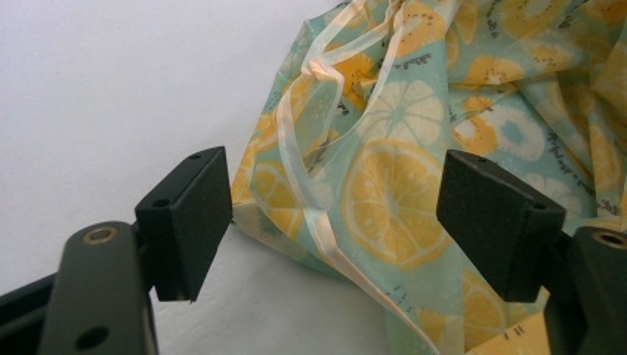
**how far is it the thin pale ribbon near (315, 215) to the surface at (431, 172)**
~5.0 centimeters

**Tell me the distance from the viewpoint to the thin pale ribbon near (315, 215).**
The camera is 11.9 centimeters from the thin pale ribbon near (315, 215).

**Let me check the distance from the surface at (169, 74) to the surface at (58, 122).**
I get 6.9 centimeters.

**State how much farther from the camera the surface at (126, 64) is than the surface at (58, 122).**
Estimated 2.9 centimeters.

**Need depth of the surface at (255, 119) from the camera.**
20.1 centimeters.

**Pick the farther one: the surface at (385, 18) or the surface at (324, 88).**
Looks like the surface at (385, 18).

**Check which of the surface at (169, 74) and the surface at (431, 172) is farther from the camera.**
My answer is the surface at (169, 74).

